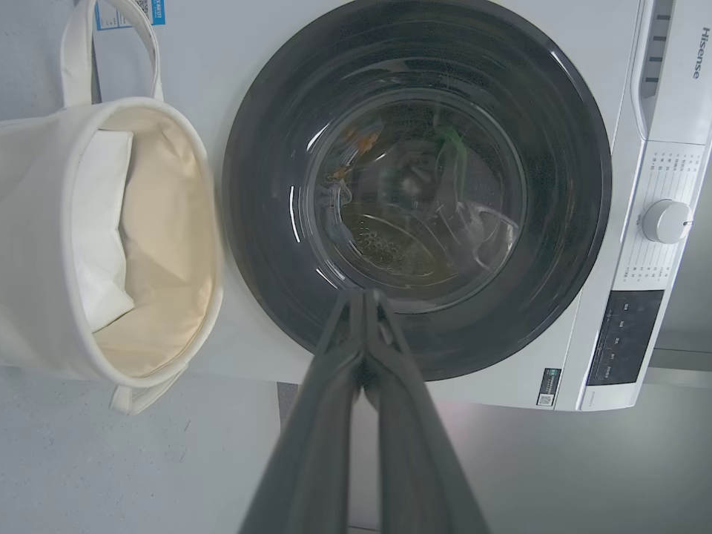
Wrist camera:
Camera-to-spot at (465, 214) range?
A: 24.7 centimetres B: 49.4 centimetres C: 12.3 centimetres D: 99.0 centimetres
B
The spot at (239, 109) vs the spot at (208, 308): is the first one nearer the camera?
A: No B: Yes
B
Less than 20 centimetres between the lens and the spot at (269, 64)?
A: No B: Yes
A
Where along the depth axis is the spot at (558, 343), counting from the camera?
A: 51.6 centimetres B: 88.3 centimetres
A
